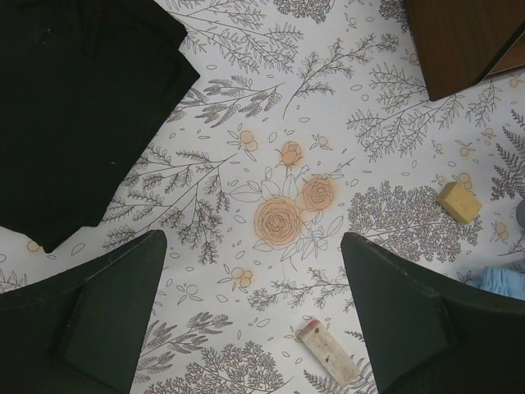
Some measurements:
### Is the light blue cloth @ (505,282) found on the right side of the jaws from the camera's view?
yes

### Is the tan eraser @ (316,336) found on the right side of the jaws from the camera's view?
yes

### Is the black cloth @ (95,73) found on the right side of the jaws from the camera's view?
no

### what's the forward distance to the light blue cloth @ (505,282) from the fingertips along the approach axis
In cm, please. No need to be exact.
about 3cm

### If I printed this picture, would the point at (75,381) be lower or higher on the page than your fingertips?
lower

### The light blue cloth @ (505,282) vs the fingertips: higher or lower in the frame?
lower

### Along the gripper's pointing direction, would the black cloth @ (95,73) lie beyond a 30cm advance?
no

